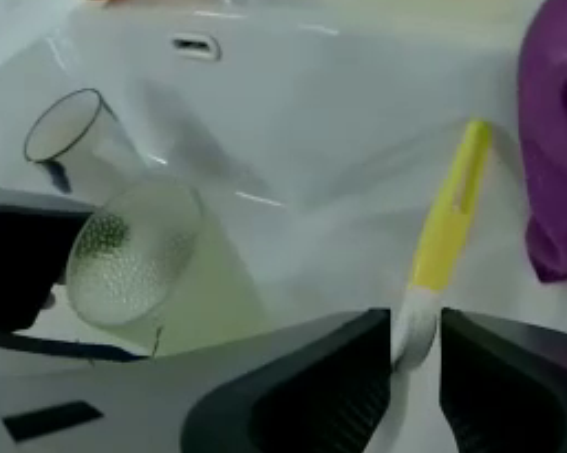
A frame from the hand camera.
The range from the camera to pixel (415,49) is 12.2 cm.
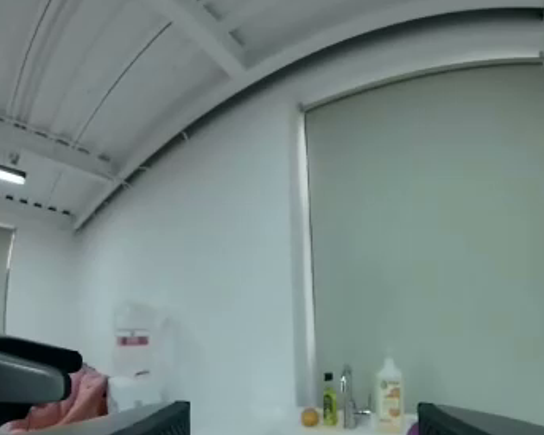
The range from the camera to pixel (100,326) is 220.3 cm.
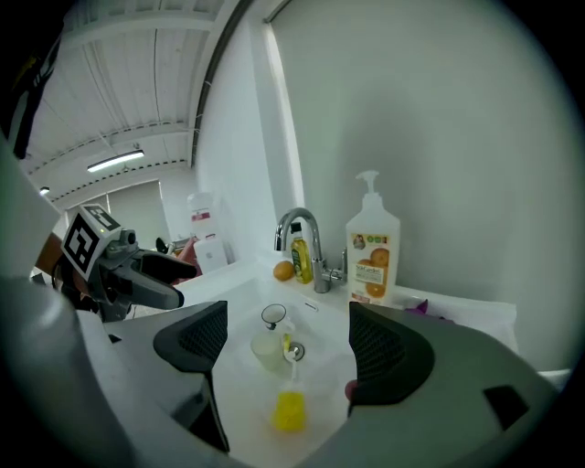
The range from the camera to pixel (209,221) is 126.8 cm.
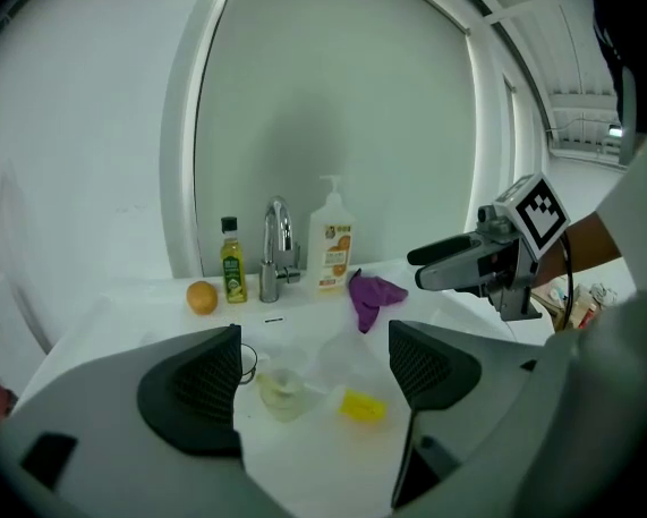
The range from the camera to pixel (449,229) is 91.3 cm.
